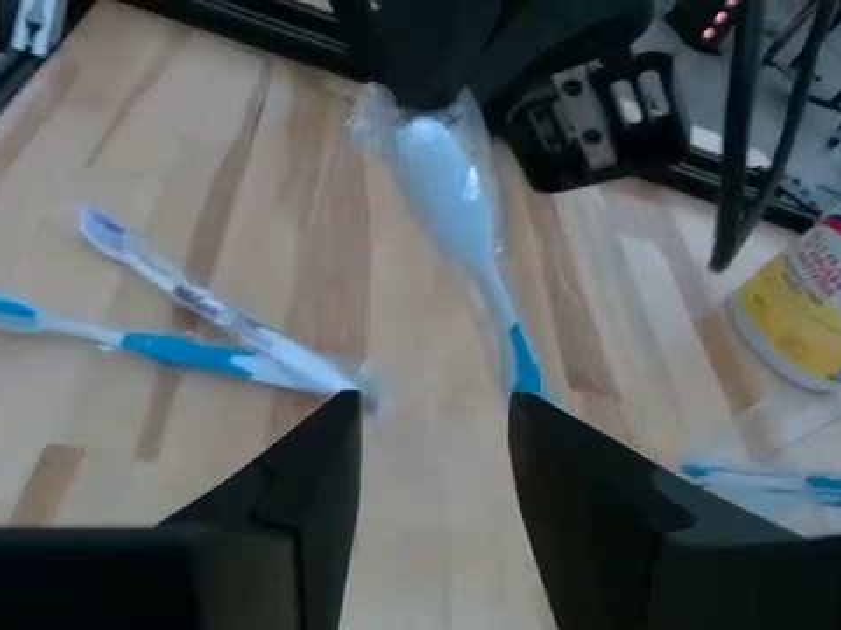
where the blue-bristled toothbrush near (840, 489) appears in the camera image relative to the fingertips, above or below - below
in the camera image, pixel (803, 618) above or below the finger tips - below
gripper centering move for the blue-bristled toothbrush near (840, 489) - right by 19.1 centimeters, down by 10.3 centimeters
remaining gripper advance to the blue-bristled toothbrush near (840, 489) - 11.1 centimeters
